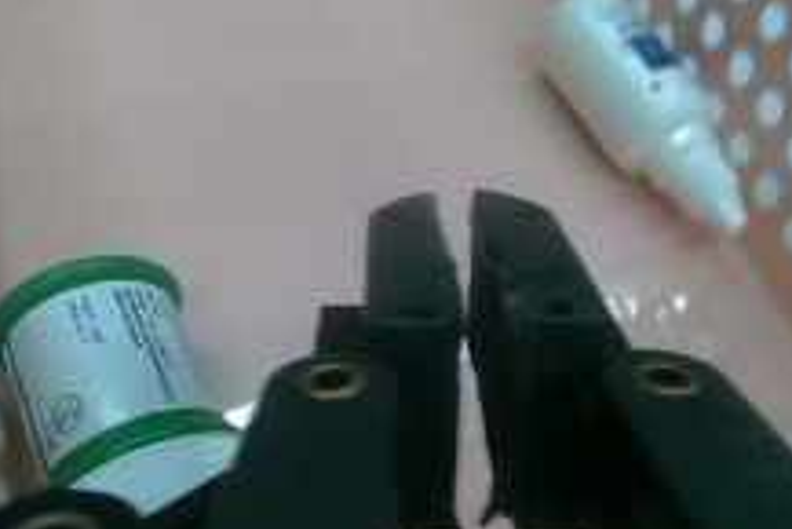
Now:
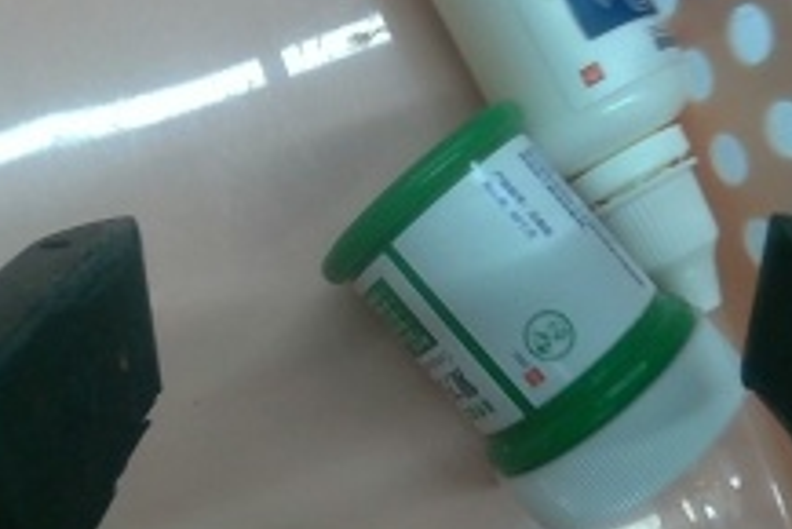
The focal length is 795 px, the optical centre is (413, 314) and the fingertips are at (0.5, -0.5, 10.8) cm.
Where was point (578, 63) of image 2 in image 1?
[647, 82]
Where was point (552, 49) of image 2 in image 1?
[632, 76]
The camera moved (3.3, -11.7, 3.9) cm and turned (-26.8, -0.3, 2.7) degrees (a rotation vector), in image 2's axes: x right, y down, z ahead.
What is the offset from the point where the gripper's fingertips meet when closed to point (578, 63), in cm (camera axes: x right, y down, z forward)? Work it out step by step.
Match in image 1: (647, 82)
Lens distortion: small
Without the rotation = (647, 82) rotated by (26.8, 0.3, -2.7) degrees = (702, -447)
Parallax in y = -447 - 63 = -510 px
Pixels from centre = -447 - 314 = -761 px
Depth = (focal length · move down - pixels from centre · move ahead) / parallax = (795 · (-11.7) - (-761) · 3.9) / (-510) = (-9301.5 - (-2967.9)) / (-510) = -6333.6 / (-510) = 12.4 cm
Right of the camera = (x - centre x) · depth / focal length = (578 - 413) · 12.4 / 795 = 2.6 cm
Down from the camera = (y - centre y) · depth / focal length = (63 - 314) · 12.4 / 795 = -3.9 cm
From the fingertips = (right, down, depth) - fingertips = (2.6, -3.9, 12.4) - (0.5, -0.5, 10.8) = (2.1, -3.4, 1.6) cm
Would closing now pinch that exact spot? no
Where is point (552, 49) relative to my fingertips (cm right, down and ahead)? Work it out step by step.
Match in image 1: (632, 76)
Lens distortion: small
Without the rotation = (632, 76) rotated by (26.8, 0.3, -2.7) degrees = (683, -456)
Parallax in y = -456 - 49 = -505 px
Pixels from centre = -456 - 314 = -770 px
Depth = (focal length · move down - pixels from centre · move ahead) / parallax = (795 · (-11.7) - (-770) · 3.9) / (-505) = (-9301.5 - (-3003)) / (-505) = -6298.5 / (-505) = 12.5 cm
Right of the camera = (x - centre x) · depth / focal length = (552 - 413) · 12.5 / 795 = 2.2 cm
Down from the camera = (y - centre y) · depth / focal length = (49 - 314) · 12.5 / 795 = -4.2 cm
From the fingertips = (right, down, depth) - fingertips = (2.2, -4.2, 12.5) - (0.5, -0.5, 10.8) = (1.7, -3.7, 1.7) cm
Would closing now pinch that exact spot? no
